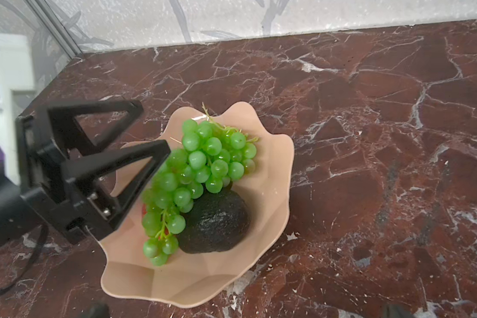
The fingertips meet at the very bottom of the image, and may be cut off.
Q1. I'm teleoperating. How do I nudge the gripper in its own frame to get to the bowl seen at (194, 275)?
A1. 1.9 inches to the left, then 6.3 inches down, then 6.2 inches forward

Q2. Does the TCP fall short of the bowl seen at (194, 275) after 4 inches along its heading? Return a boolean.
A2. true

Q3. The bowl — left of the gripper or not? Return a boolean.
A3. true

